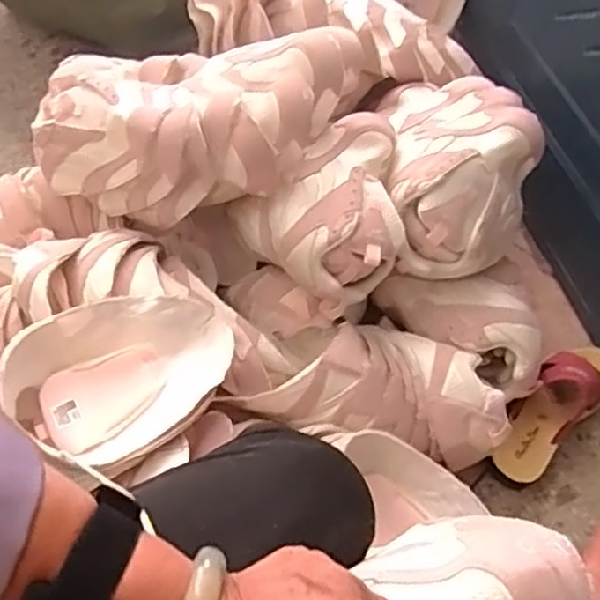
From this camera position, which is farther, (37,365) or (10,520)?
(37,365)

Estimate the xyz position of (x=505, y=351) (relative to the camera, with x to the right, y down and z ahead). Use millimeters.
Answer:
(241, 60, 807)

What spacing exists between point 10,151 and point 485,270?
779mm

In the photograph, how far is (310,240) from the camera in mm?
736

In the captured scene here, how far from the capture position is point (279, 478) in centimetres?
44.4

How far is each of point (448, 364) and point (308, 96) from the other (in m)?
0.327

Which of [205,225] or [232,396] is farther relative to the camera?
[205,225]

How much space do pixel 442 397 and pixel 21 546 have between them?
0.550m

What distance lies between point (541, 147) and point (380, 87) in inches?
10.22

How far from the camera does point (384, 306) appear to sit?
34.65 inches

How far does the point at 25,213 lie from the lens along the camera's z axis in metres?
0.873

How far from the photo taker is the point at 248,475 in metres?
0.443

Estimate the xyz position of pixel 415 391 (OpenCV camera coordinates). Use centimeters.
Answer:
(12.6, 10.0, 75.2)

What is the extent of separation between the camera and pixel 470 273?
80.8 cm

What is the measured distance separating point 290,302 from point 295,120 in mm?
219

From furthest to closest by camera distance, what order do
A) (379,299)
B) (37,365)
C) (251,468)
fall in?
(379,299) > (37,365) > (251,468)

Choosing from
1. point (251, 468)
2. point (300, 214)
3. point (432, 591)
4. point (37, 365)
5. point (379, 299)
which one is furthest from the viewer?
point (379, 299)

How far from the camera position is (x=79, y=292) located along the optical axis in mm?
756

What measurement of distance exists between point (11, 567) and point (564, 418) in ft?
2.409

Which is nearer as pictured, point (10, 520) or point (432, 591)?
point (10, 520)

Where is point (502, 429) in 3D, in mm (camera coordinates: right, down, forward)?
(217, 138, 739)

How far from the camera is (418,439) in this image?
0.751 m

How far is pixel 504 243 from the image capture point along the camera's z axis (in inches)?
31.75
